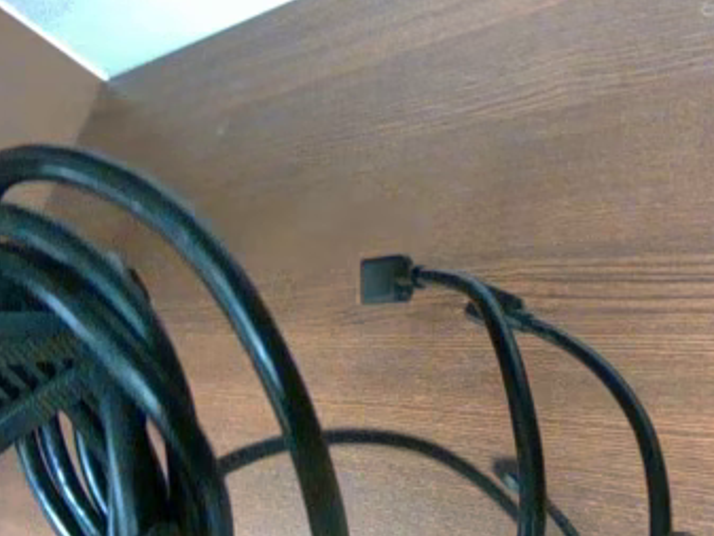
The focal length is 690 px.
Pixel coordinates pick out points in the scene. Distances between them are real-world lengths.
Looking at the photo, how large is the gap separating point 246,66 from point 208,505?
2.567 feet

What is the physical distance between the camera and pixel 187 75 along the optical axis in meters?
0.94

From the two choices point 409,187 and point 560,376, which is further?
point 409,187

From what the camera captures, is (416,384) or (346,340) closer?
(416,384)

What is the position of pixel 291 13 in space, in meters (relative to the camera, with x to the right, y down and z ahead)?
(-0.074, -0.296, 0.834)

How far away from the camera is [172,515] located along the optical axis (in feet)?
0.41

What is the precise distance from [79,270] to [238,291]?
1.36 inches

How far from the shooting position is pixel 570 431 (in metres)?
0.38

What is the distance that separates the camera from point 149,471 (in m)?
0.13

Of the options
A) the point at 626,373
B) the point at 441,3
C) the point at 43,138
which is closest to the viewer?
the point at 626,373

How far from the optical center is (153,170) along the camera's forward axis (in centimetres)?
87.5

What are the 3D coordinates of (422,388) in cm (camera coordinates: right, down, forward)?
(4.5, 8.2, 46.0)

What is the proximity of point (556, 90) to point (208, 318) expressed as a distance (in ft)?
1.21

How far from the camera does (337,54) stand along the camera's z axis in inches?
28.69

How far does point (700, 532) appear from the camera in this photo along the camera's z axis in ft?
1.02

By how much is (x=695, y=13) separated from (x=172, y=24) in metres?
0.70

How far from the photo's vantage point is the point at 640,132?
17.38 inches

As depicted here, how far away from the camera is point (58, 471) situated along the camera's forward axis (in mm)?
165

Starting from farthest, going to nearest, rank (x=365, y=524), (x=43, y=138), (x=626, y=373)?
(x=43, y=138)
(x=365, y=524)
(x=626, y=373)

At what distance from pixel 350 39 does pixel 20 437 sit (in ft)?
2.05

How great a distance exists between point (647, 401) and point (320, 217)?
1.122 feet

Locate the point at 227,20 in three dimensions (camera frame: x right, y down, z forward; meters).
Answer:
(-0.161, -0.315, 0.917)

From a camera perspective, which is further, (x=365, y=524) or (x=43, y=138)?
(x=43, y=138)
